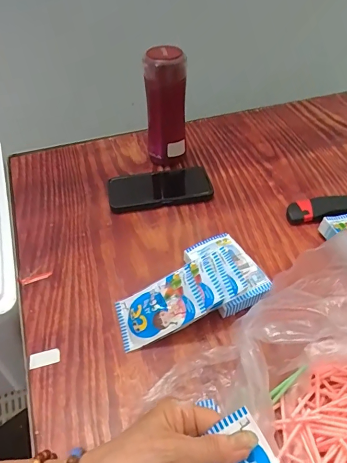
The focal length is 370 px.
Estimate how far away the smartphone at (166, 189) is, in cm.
60.6
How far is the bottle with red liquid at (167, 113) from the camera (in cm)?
61.6
